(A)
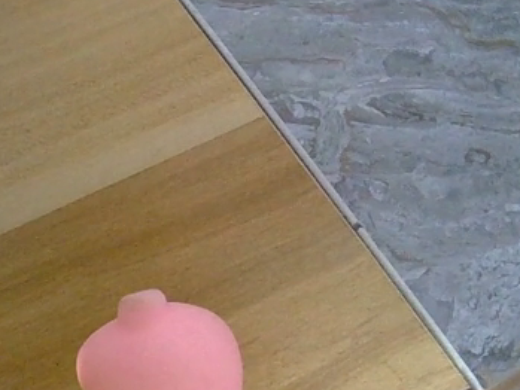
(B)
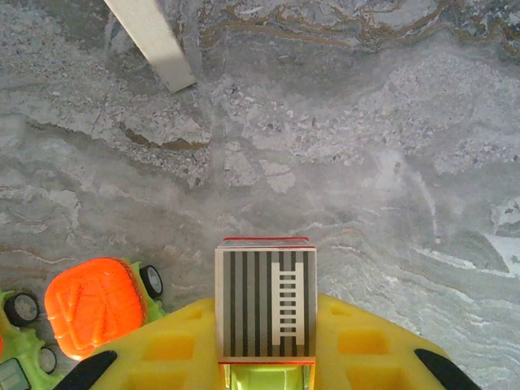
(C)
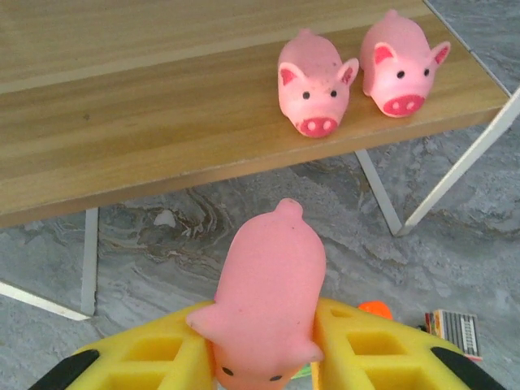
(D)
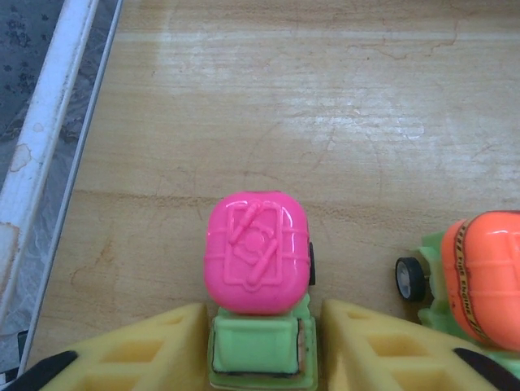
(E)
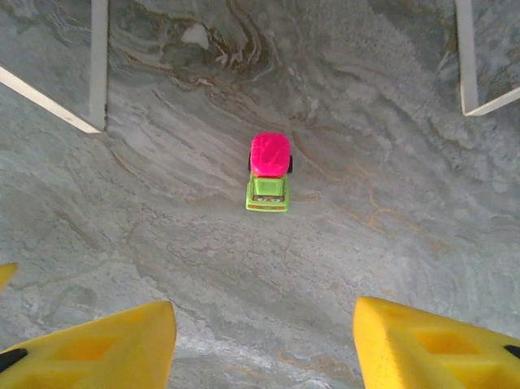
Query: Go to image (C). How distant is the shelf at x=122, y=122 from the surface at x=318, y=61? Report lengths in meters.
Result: 0.098m
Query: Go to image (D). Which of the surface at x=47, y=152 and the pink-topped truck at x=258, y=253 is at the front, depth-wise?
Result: The pink-topped truck at x=258, y=253
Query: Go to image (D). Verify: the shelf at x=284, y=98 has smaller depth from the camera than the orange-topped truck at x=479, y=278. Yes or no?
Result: No
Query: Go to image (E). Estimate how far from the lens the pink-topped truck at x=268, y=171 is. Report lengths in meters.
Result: 0.202m
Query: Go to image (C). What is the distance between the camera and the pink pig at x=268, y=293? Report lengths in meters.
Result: 0.075m
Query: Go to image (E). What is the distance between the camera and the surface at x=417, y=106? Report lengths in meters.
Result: 0.241m
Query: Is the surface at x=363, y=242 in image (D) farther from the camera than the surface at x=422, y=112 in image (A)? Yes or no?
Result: No
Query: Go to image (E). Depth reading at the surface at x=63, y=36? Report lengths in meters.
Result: 0.240m
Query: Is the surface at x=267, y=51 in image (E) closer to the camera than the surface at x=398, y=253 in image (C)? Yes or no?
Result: Yes
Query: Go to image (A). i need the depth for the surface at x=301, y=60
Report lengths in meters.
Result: 0.382m
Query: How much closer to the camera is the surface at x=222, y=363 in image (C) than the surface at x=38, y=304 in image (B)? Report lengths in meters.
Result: 0.055m
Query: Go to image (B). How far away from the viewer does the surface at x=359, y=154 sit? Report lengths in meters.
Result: 0.135m
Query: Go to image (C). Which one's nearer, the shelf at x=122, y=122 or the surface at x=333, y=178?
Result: The shelf at x=122, y=122
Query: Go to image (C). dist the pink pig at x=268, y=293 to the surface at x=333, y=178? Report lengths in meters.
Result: 0.263m
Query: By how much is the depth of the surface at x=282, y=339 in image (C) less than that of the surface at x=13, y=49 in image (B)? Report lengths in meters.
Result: 0.069m
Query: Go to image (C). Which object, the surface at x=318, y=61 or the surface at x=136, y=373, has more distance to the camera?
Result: The surface at x=318, y=61
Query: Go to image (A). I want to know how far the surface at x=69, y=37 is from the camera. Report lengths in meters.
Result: 0.163m
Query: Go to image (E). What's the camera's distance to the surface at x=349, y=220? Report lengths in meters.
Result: 0.233m
